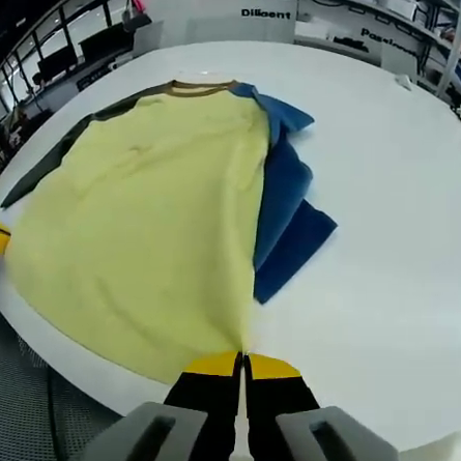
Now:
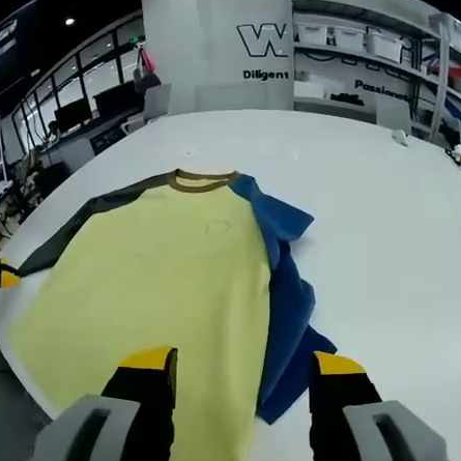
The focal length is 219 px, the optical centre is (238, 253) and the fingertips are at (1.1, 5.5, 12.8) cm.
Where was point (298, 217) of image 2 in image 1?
[299, 114]
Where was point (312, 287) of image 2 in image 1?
[310, 169]
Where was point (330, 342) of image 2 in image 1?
[329, 217]
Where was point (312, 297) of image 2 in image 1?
[309, 174]
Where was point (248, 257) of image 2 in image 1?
[245, 145]
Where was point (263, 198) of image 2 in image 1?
[263, 97]
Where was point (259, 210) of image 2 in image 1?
[260, 104]
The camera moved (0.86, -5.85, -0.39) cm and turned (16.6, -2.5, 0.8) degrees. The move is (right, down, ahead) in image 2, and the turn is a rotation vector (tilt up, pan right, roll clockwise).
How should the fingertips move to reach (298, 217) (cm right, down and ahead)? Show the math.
Same point in image 1: (299, 114)
Lens distortion: too large to triangulate
Depth ≈ 25.5 cm
Right of the camera ≈ 7.3 cm
Down from the camera ≈ -4.3 cm
Offset = (right, down, depth) − fingertips = (7.3, -4.3, 25.5) − (1.1, 5.5, 12.8) = (6.2, -9.8, 12.7) cm
Would closing now pinch that exact spot? no
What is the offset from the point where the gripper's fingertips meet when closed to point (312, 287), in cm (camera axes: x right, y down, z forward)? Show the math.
Same point in image 1: (310, 169)
Lens distortion: too large to triangulate
Depth ≈ 20.0 cm
Right of the camera ≈ 7.1 cm
Down from the camera ≈ 3.3 cm
Offset = (right, down, depth) − fingertips = (7.1, 3.3, 20.0) − (1.1, 5.5, 12.8) = (6.0, -2.2, 7.2) cm
Would closing now pinch that exact spot? no
